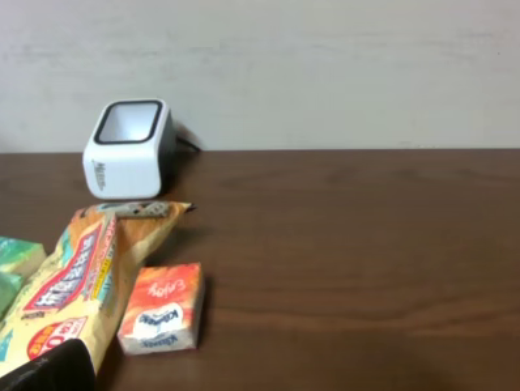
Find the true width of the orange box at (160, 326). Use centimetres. 5.3 cm
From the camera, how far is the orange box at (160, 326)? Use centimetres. 29.3 cm
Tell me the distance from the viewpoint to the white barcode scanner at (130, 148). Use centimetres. 48.1 cm
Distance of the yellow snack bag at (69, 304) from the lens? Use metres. 0.298 m
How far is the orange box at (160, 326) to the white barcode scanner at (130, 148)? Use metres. 0.261 m
